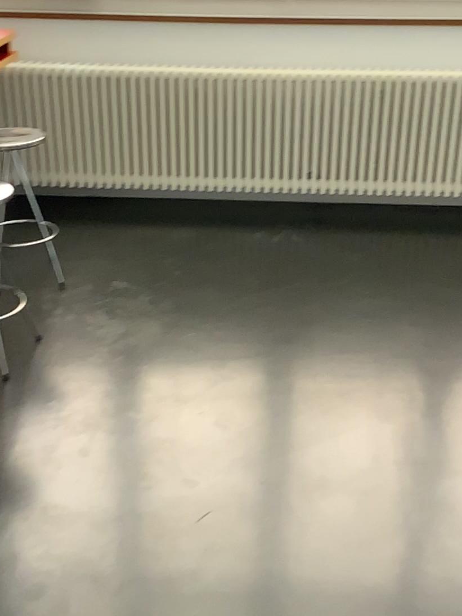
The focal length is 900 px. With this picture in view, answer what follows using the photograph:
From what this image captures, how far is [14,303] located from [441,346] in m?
1.61

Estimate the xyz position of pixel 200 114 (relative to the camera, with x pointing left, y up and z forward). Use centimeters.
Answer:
(15, 94, 430)

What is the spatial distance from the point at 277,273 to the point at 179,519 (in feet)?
5.19

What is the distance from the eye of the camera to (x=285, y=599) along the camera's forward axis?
2107 mm

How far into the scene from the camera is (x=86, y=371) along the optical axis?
303cm

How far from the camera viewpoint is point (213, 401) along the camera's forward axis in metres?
2.88

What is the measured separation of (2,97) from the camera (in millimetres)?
4305

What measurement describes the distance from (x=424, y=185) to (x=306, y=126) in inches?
25.6

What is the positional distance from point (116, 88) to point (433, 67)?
150cm

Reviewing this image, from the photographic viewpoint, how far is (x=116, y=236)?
4.12m

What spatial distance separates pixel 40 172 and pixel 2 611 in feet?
9.30

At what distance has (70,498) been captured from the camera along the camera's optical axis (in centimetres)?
242

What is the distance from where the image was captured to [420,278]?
3688mm

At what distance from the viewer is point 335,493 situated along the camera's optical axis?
2.46m

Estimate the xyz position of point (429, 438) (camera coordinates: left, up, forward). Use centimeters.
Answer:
(-59, -39, 268)

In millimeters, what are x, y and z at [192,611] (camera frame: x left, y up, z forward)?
(87, -687, 2066)

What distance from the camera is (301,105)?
4243mm
